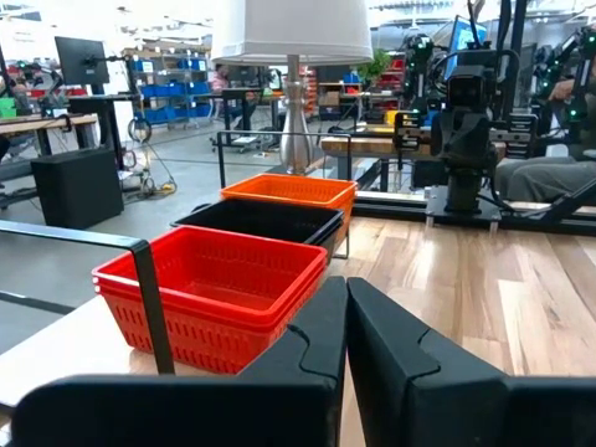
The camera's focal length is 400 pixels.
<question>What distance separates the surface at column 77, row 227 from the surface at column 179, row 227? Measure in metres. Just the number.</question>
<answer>3.251</answer>
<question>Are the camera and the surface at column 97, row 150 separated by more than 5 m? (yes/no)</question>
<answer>No.</answer>
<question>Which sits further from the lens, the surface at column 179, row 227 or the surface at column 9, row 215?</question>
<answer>surface at column 9, row 215</answer>
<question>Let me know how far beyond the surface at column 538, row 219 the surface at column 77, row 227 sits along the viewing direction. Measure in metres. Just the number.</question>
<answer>2.565</answer>
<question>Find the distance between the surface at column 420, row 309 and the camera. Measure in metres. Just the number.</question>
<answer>0.460</answer>
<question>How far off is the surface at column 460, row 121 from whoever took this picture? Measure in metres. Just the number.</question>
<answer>0.585</answer>
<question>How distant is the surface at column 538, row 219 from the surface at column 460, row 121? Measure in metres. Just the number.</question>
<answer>0.242</answer>
